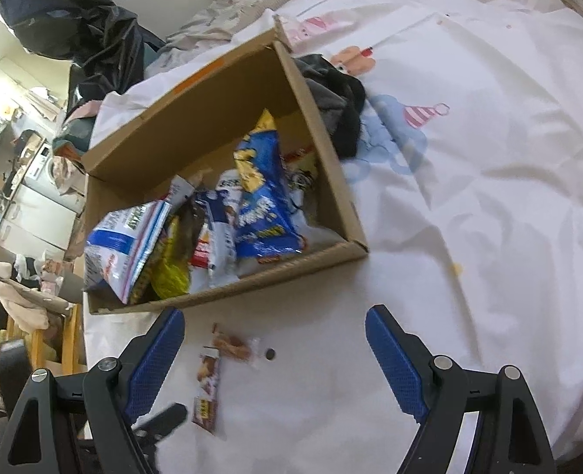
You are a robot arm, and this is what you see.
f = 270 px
<question>Need to know the nearer one: the white sheet near (481, 208) or the brown-and-white snack bar near (206, 388).</question>
<answer>the white sheet</answer>
<question>Does the blue-and-white bag near (125, 235) appear closer to the camera than the dark cloth near (336, 100) in this picture?</question>
<answer>yes</answer>
<question>How far off is the blue-and-yellow bag near (261, 205) from whoever took this picture?</question>
<answer>~0.184 m</answer>
<question>please estimate depth for point (424, 108)</question>
<answer>~0.233 m</answer>
<question>Relative to the camera, is point (468, 329) nearer than the small coin-like disc near (270, 354)?</question>
<answer>yes</answer>
<question>what is distance of point (204, 225) to the camera</question>
<answer>~0.237 m</answer>
